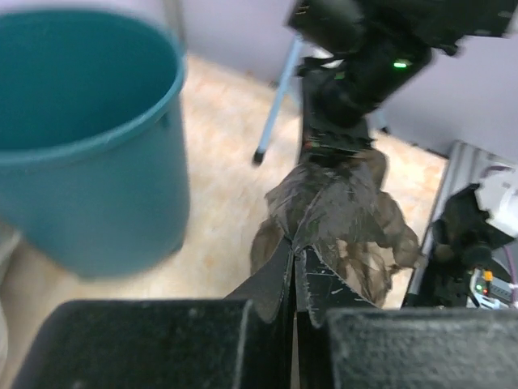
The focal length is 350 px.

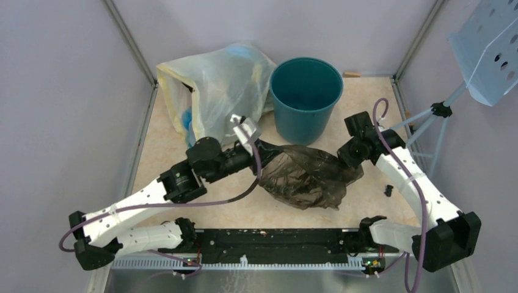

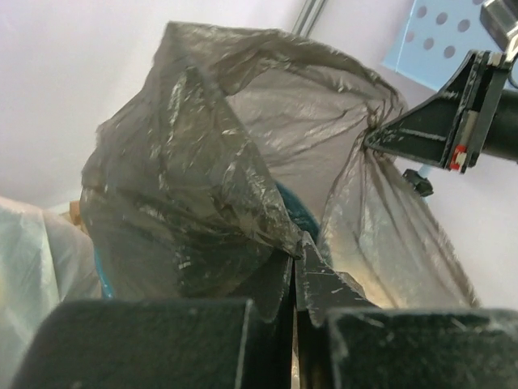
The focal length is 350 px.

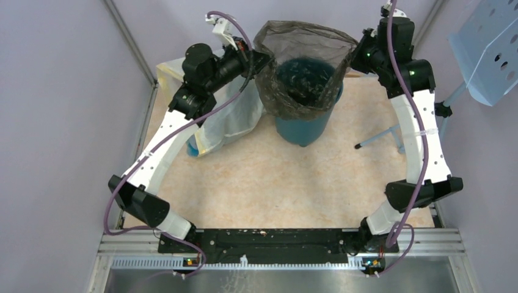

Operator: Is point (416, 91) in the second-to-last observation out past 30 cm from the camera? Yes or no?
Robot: Yes.
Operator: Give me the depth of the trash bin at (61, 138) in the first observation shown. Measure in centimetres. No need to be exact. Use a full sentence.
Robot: By my estimate, the trash bin at (61, 138) in the first observation shown is 51 cm from the camera.
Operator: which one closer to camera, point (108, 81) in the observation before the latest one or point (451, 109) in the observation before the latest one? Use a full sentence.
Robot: Of point (108, 81) in the observation before the latest one and point (451, 109) in the observation before the latest one, the shallower in depth is point (451, 109) in the observation before the latest one.
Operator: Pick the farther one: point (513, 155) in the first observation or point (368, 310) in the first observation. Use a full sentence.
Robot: Of point (513, 155) in the first observation and point (368, 310) in the first observation, the more distant from the viewpoint is point (513, 155) in the first observation.
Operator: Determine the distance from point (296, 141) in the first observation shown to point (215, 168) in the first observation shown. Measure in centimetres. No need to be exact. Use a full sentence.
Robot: The Euclidean distance from point (296, 141) in the first observation shown to point (215, 168) in the first observation shown measures 17 cm.
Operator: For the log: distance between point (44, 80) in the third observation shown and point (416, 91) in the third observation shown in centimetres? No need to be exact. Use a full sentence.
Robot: The real-world distance between point (44, 80) in the third observation shown and point (416, 91) in the third observation shown is approximately 61 cm.
